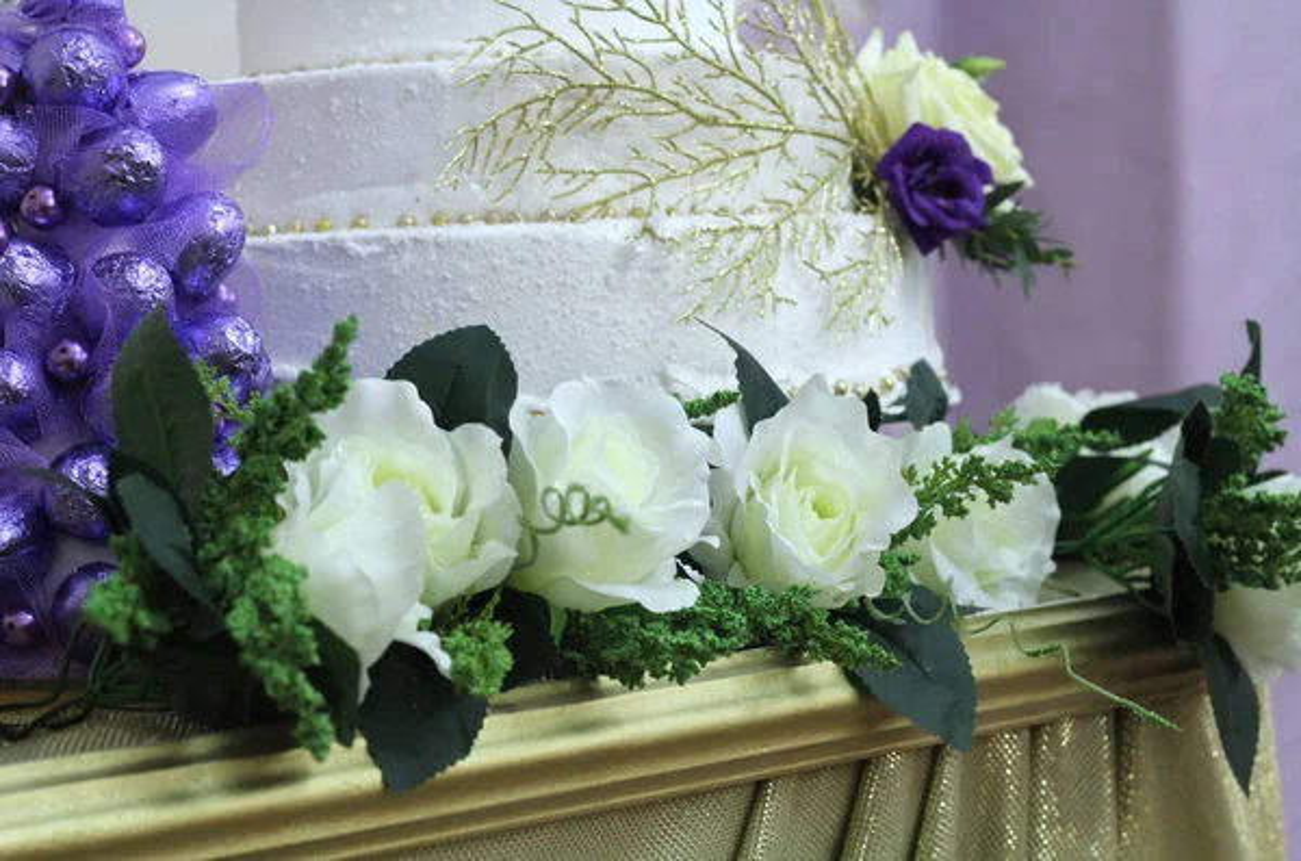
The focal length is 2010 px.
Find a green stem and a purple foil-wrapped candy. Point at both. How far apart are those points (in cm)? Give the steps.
Green stem: at (1085, 682), depth ≈ 73.6 cm
Purple foil-wrapped candy: at (204, 241), depth ≈ 73.6 cm
Offset in the image plane ≈ 36.0 cm
Depth offset = 73.6 - 73.6 = 0.0 cm
Total distance = sqrt(offset in the image plane^2 + depth offset^2) = sqrt(36.0^2 + 0.0^2) = 36.0 cm
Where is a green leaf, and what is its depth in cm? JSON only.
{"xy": [163, 408], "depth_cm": 60.5}
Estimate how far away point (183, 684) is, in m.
0.611
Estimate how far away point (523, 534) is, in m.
0.638
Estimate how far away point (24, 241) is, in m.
0.723
